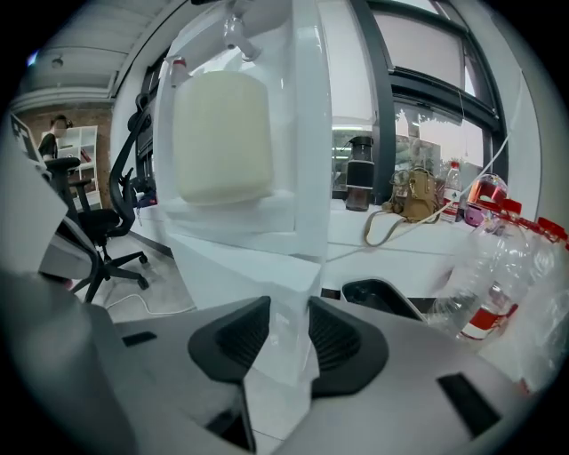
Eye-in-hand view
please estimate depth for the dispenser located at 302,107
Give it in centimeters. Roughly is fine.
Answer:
8 centimeters
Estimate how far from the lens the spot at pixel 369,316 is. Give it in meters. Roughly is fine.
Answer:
0.06 meters
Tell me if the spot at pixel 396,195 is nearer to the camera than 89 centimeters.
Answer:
yep
